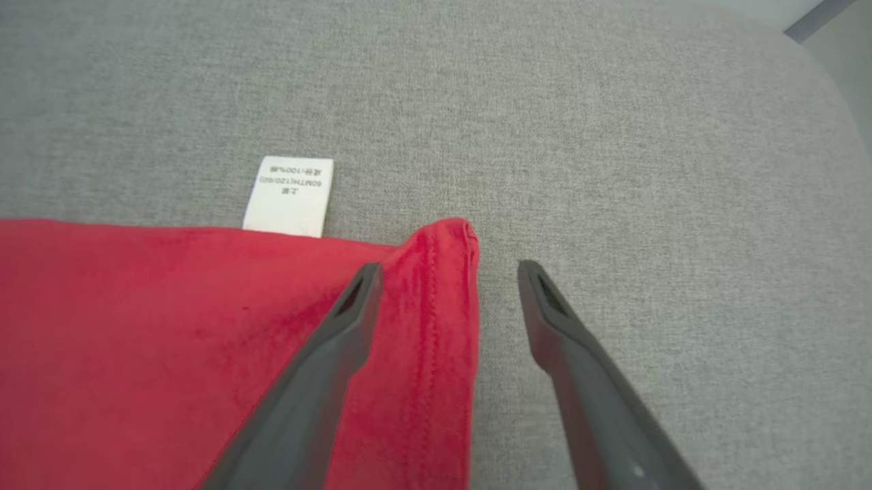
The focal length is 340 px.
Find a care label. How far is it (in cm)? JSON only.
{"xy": [289, 195], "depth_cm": 12.1}
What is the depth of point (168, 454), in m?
0.095
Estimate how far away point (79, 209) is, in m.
0.110
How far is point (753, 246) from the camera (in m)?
0.153
